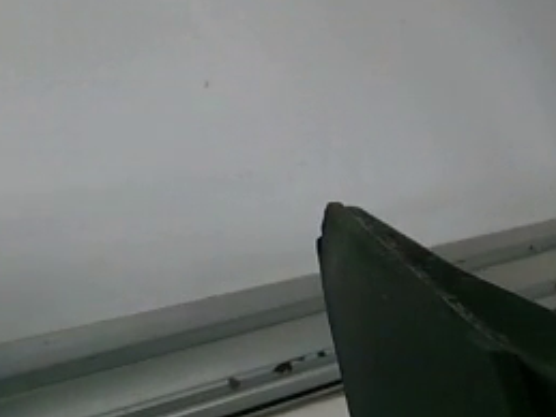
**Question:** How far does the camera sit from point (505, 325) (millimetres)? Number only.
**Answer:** 98

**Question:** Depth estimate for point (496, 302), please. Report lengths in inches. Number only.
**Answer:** 4.2

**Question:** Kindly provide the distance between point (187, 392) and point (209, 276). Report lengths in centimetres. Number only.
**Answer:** 6.0

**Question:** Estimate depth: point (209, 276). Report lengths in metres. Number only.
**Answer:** 0.436

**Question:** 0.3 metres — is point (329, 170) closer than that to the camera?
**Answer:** No.

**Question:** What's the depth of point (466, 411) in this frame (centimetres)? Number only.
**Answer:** 9.9

